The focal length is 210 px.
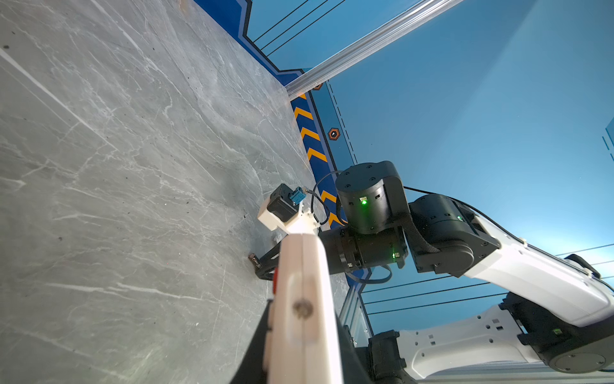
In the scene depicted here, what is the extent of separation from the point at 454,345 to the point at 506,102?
24.79 inches

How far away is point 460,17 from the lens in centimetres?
65.4

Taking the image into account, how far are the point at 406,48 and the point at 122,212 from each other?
2.821ft

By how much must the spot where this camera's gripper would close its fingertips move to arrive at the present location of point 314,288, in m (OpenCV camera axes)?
(0.005, -0.025, -0.036)

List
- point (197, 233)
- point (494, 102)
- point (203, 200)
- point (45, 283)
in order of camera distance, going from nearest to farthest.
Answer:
1. point (45, 283)
2. point (197, 233)
3. point (203, 200)
4. point (494, 102)

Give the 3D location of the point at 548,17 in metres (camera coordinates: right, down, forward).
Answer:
(0.674, -0.428, 0.579)

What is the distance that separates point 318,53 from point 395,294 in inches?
32.07

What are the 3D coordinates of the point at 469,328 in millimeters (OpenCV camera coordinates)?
(295, 227, 372)

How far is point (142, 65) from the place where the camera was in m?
0.26

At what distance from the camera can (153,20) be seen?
30.4cm

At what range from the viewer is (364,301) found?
2.559 ft

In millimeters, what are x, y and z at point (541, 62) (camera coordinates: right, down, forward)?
(661, -318, 585)

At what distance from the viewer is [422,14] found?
0.67 metres

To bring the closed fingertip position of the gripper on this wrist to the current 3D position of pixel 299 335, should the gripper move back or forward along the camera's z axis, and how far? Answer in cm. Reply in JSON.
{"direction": "back", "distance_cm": 4.4}

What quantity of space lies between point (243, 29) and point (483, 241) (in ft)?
2.09

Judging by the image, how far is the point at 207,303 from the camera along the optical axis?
9.54 inches

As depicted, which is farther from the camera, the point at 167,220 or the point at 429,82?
the point at 429,82

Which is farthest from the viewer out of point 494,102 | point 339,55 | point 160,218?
point 339,55

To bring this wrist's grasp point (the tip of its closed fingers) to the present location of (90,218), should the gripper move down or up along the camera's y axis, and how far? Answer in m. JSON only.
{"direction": "up", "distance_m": 0.028}

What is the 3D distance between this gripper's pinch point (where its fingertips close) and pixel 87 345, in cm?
16.5

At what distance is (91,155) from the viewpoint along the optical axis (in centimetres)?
18.8

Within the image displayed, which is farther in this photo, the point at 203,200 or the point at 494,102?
the point at 494,102

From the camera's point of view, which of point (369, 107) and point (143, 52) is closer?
point (143, 52)

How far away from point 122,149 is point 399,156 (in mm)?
727

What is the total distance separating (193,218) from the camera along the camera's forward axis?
261 mm

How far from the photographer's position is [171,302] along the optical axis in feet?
0.69
